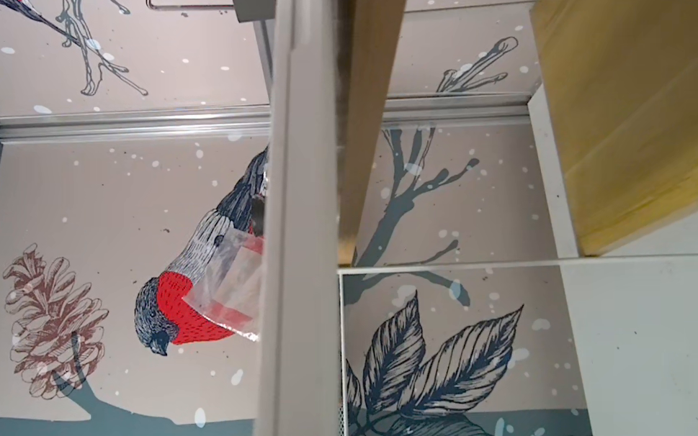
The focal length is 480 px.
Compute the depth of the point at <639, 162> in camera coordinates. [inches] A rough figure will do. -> Approximately 12 inches
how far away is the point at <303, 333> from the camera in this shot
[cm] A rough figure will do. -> Approximately 7 centimetres
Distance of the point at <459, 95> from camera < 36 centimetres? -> No
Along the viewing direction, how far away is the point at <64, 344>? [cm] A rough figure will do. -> Approximately 72 centimetres
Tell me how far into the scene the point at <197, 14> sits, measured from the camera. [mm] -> Approximately 621 millimetres
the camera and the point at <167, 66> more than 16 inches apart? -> Yes
